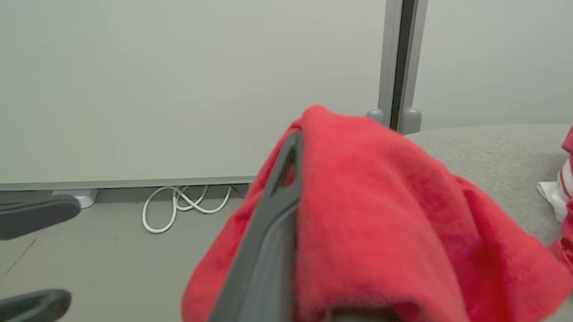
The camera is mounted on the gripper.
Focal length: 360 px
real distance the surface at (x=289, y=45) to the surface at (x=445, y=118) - 36.9 centimetres
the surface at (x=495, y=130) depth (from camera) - 43.3 centimetres
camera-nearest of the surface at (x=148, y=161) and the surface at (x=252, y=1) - The surface at (x=252, y=1)
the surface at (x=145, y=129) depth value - 77.3 centimetres
